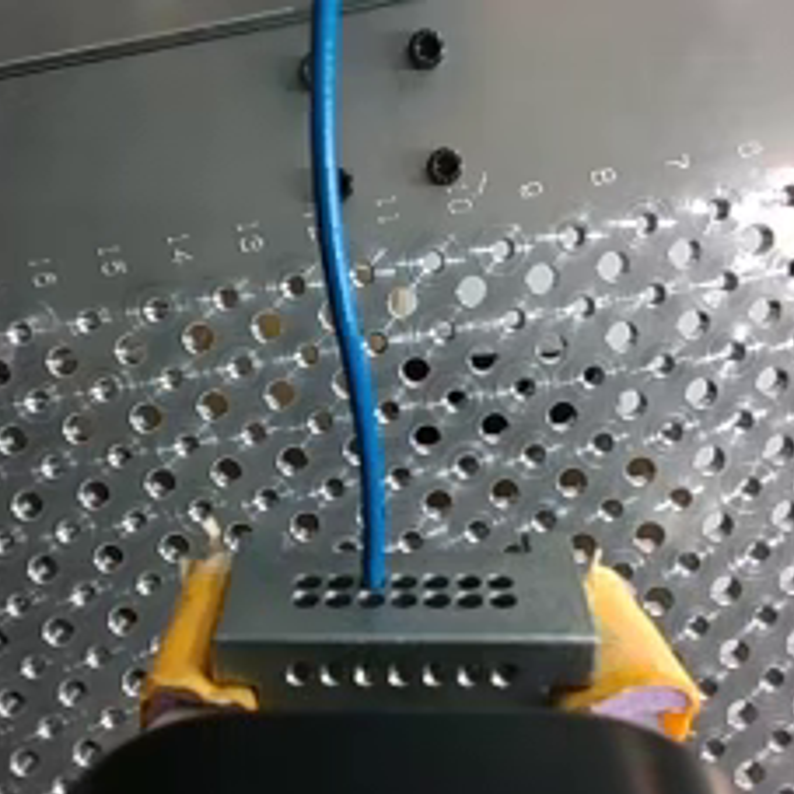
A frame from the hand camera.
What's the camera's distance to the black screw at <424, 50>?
0.286 m.

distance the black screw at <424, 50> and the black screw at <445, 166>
0.031 m.

